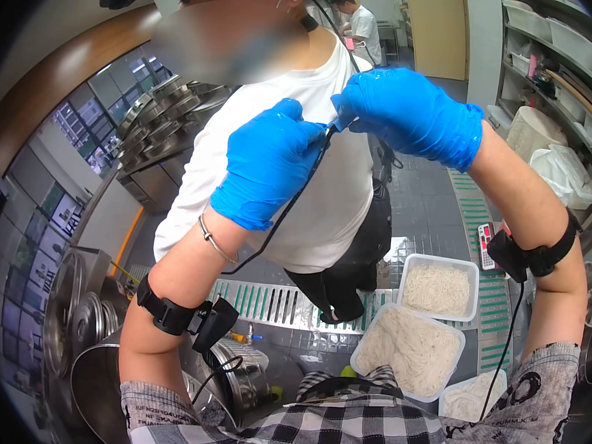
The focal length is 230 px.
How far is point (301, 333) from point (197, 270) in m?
1.33

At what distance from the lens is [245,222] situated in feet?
0.61

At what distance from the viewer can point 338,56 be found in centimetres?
27.1

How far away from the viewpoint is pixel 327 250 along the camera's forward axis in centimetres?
46.8

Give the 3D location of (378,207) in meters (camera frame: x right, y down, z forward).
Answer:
(0.191, -0.034, 0.506)

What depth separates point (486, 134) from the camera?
120 millimetres

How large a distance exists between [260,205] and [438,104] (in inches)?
6.34

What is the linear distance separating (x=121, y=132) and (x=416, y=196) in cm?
251.3

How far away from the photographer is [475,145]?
0.400 ft

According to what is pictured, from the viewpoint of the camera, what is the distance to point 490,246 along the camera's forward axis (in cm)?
18.9

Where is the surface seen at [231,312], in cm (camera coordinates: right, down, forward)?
(-7.2, 9.8, 22.9)

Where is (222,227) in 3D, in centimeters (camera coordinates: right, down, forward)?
(-6.2, 0.4, 18.6)

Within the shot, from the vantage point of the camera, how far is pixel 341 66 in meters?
0.27

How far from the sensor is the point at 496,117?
123.5cm

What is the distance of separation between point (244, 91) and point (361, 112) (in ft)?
0.54

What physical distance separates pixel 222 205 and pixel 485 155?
217 mm

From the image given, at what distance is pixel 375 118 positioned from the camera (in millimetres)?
149
